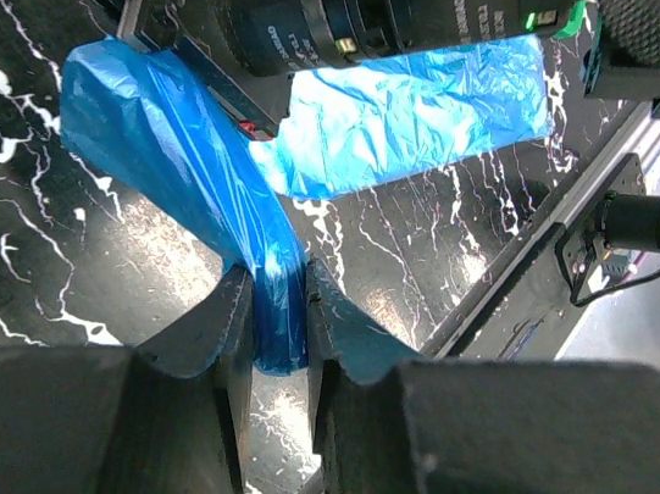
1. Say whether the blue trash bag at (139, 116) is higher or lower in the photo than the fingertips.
higher
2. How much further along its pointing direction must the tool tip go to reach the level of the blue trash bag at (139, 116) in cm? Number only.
2.4
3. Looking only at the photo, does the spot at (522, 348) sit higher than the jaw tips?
no
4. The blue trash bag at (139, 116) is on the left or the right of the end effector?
left
